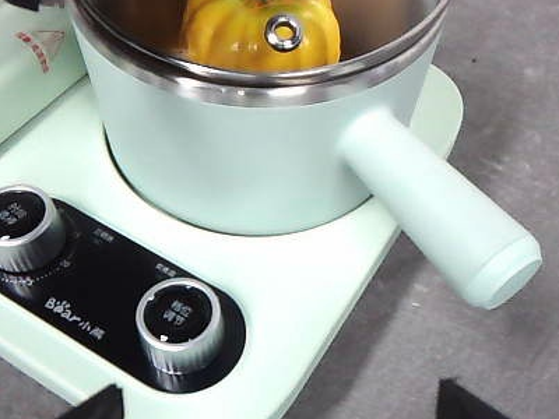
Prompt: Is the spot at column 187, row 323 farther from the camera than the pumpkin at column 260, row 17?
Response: nope

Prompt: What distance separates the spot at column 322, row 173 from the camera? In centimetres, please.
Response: about 26.1 centimetres

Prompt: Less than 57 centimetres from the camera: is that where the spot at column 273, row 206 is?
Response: yep

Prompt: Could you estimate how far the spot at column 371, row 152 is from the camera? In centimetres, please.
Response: about 24.2 centimetres

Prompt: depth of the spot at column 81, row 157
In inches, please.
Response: about 12.4 inches

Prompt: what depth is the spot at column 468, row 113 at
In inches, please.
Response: about 16.8 inches

